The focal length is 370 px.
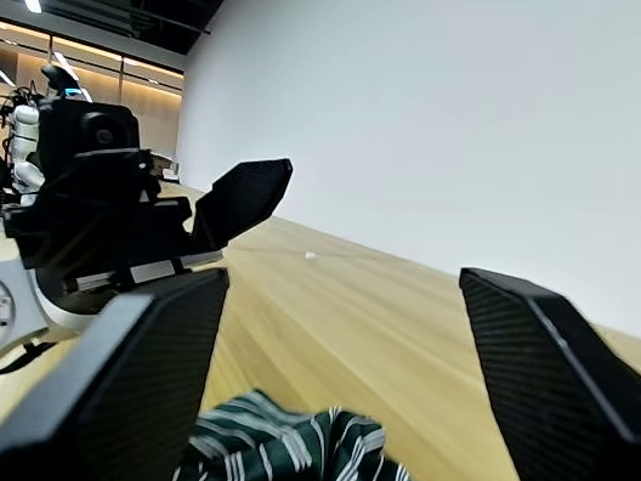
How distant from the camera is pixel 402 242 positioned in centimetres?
99.9

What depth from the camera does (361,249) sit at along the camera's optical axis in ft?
3.502

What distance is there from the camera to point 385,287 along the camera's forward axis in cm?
71.6

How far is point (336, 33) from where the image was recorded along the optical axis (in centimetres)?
135.6

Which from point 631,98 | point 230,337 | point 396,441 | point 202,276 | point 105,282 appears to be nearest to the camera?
point 202,276

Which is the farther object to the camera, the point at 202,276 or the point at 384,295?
the point at 384,295

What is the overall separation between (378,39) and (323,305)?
37.41 inches

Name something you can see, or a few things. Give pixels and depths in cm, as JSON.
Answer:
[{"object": "shirt", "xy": [304, 465], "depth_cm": 21.2}]

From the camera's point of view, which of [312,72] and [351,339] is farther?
[312,72]

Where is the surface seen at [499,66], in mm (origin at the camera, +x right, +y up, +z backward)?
(384, 374, -814)

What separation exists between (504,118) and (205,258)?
30.39 inches

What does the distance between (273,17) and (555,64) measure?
1543mm

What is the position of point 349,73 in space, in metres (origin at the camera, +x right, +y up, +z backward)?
(0.096, 0.566, -1.271)

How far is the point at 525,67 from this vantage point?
0.775m

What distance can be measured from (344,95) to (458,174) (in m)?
0.595

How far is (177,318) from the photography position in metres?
0.074

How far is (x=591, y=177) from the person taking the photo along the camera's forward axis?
655 millimetres

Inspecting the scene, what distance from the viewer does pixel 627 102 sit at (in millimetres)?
634
